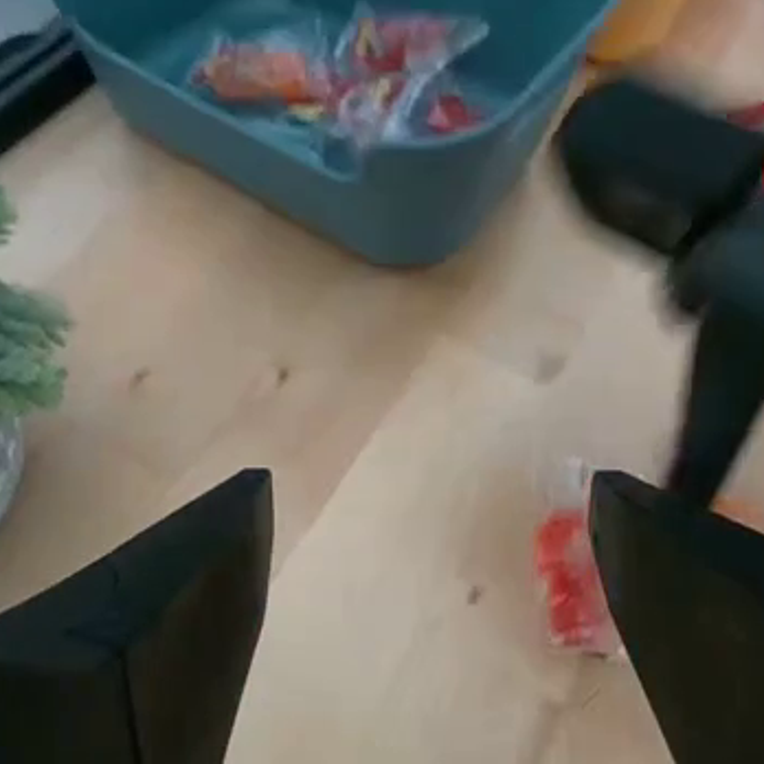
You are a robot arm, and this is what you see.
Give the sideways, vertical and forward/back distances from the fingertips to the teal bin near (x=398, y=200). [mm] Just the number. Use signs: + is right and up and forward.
[-5, 29, 150]
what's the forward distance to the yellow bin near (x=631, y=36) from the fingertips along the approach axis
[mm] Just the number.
285
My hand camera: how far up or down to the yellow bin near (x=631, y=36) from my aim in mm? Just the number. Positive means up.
94
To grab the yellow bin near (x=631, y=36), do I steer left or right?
right
